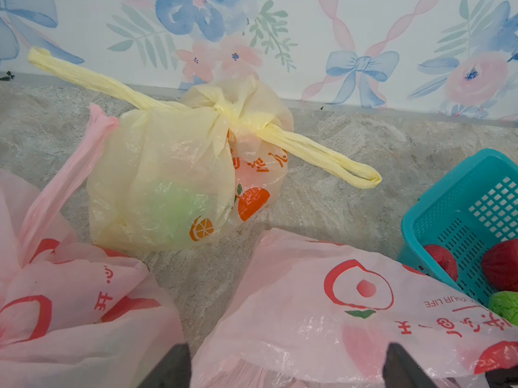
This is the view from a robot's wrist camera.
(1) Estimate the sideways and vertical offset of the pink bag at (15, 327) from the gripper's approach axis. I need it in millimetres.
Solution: The gripper should go 163 millimetres to the left and 68 millimetres down.
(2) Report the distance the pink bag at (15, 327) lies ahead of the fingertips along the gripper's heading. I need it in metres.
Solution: That'd be 0.064 metres.
